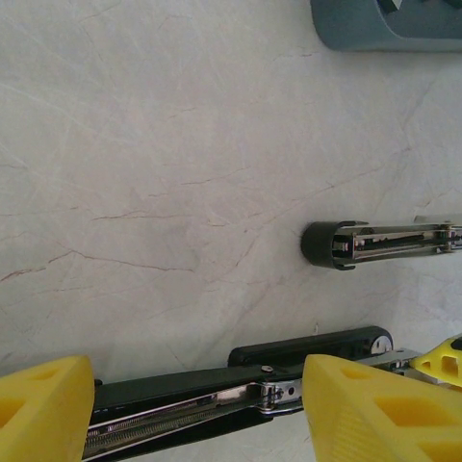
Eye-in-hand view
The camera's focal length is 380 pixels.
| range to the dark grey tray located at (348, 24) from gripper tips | 20.2 cm |
